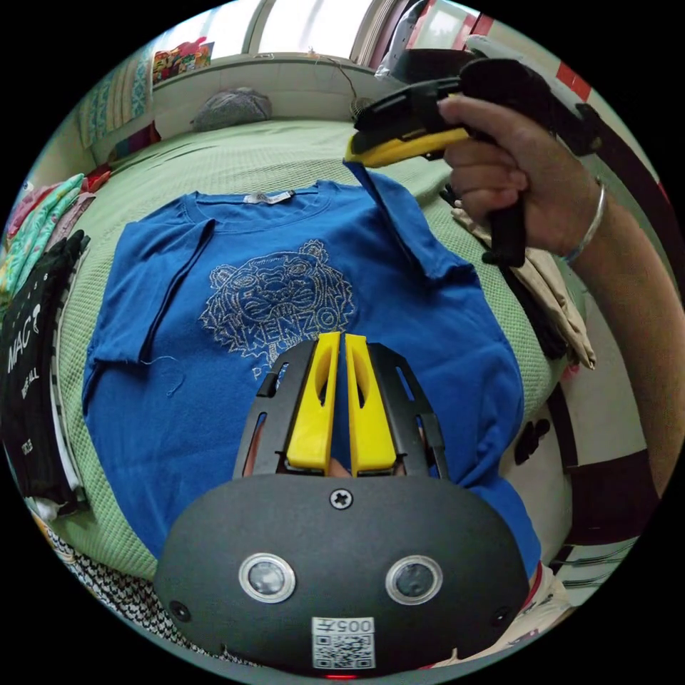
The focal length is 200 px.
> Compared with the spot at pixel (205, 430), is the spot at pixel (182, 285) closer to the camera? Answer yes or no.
No.
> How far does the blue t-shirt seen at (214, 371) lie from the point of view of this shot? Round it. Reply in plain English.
Looks like 0.15 metres.
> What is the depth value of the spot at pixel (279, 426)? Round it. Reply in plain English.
Maybe 0.07 metres.
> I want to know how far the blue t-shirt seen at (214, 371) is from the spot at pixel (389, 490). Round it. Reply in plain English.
It comes to 0.16 metres.
